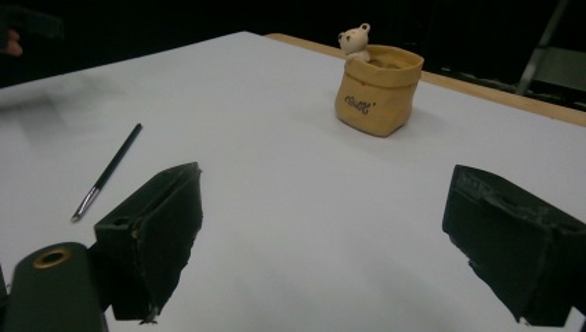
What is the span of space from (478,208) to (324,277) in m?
0.137

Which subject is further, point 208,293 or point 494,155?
point 494,155

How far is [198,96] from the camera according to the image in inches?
16.42

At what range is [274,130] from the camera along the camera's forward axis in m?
0.342

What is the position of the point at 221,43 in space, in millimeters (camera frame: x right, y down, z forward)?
(-145, -254, 618)

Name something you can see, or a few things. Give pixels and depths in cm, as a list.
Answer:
- brush [107,170]: 28.3 cm
- holder [377,87]: 29.5 cm

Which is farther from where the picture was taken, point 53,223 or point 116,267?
point 53,223

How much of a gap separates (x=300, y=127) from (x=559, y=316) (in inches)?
11.65

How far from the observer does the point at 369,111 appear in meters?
0.312

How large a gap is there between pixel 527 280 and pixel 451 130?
1.011ft

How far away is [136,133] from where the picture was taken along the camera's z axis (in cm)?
33.8

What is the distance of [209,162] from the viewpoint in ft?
0.978

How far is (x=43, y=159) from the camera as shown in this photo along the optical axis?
306 millimetres

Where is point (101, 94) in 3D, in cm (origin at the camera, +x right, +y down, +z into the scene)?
(-27.2, -10.3, 42.6)

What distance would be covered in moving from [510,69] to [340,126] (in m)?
2.007

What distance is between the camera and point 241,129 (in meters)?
0.347

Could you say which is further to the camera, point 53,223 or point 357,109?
point 357,109

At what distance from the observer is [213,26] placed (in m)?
1.223
